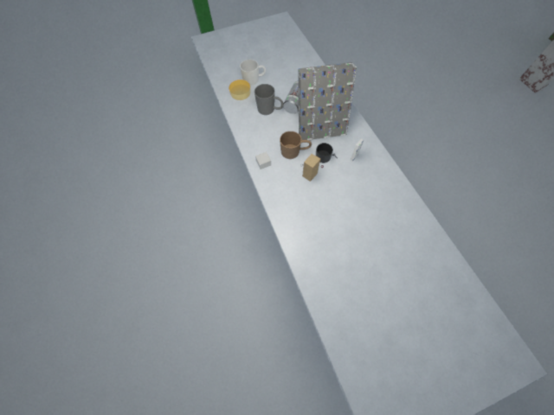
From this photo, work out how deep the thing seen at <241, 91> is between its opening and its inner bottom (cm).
about 2.3 cm
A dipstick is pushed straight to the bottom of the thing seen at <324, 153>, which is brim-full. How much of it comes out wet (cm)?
about 4.1 cm
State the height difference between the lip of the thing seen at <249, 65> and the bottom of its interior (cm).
about 6.3 cm
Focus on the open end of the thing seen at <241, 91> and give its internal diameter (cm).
about 8.8 cm
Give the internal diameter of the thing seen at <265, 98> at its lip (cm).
about 7.4 cm
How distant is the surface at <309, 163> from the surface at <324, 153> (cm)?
about 15.4 cm
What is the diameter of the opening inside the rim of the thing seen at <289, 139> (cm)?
about 7.2 cm
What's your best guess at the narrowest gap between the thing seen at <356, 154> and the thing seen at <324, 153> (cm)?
about 6.9 cm
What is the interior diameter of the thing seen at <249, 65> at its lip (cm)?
about 7.1 cm
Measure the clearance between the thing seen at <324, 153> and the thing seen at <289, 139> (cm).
about 1.9 cm
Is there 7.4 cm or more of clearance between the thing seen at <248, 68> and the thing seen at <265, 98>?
yes
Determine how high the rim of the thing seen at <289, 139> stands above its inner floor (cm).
about 6.9 cm
